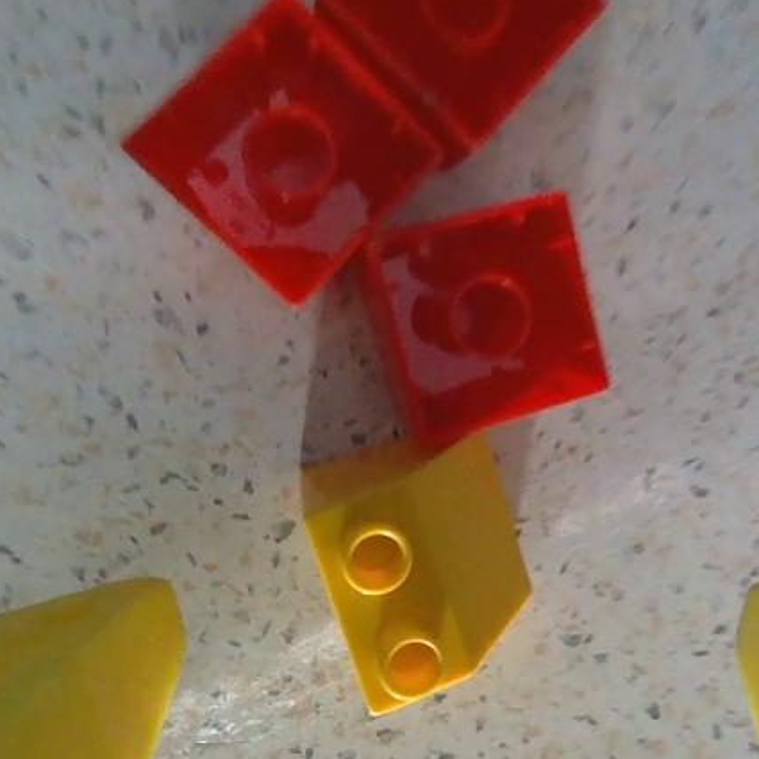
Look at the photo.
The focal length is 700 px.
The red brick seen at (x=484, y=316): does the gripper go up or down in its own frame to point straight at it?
up
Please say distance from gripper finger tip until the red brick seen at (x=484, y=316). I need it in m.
0.043
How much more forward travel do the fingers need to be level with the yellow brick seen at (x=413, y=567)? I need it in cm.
0.6
